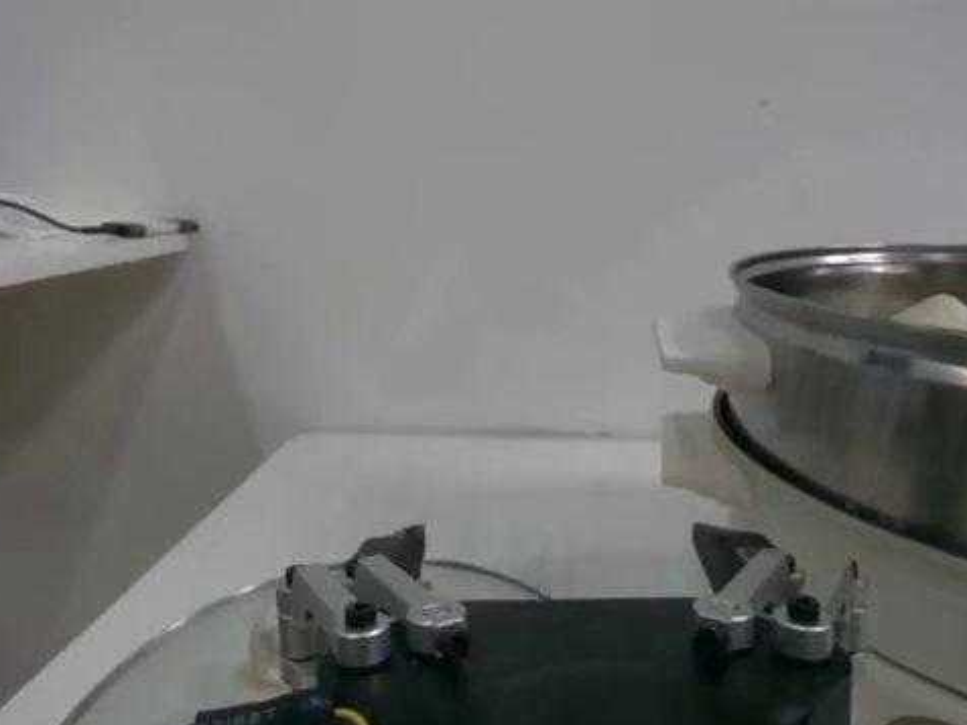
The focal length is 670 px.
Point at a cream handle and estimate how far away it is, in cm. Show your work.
Pixel: (707, 346)
Endpoints: (657, 349), (768, 349)
Size in the image = 768 - 657 = 111 px
Actual size ≈ 4.7 cm
Distance from the camera = focal length · actual size / size in the image = 670 · 4.7 / 111 = 28.4 cm
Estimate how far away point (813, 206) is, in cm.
62.0
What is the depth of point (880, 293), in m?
0.417
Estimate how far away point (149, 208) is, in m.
0.678
